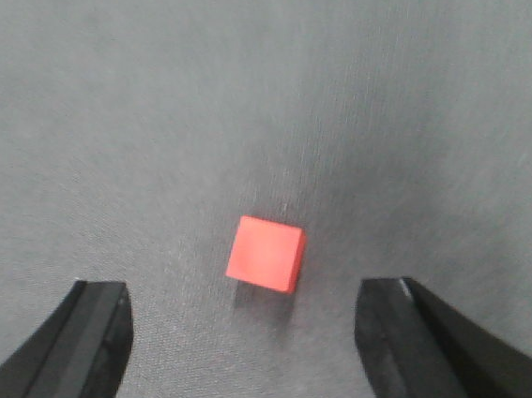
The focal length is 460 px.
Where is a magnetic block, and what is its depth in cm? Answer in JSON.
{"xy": [266, 255], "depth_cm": 24.5}
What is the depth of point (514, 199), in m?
0.262
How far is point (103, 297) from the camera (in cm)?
10.6
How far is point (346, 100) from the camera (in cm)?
29.5
